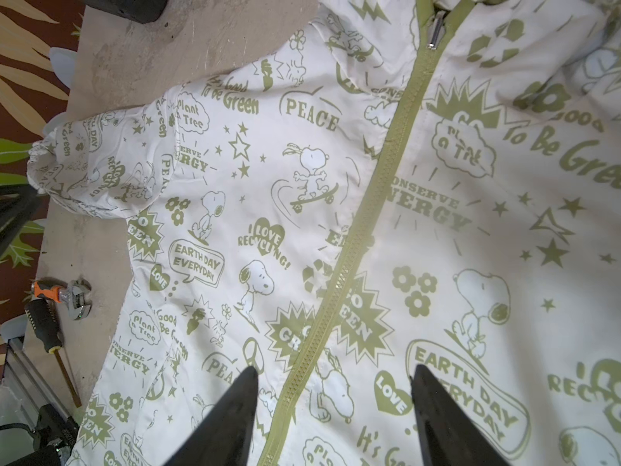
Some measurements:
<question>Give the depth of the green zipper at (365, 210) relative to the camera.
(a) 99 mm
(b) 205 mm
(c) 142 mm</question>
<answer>b</answer>
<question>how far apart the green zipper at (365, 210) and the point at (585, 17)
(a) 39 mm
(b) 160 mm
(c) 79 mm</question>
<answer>b</answer>
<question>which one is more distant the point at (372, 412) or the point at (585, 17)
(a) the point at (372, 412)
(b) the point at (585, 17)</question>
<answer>a</answer>
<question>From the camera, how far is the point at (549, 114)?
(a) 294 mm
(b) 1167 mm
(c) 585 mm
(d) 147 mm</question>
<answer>d</answer>
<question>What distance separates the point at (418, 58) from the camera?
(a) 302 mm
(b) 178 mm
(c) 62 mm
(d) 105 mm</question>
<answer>b</answer>
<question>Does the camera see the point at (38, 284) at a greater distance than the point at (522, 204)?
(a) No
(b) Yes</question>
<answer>b</answer>
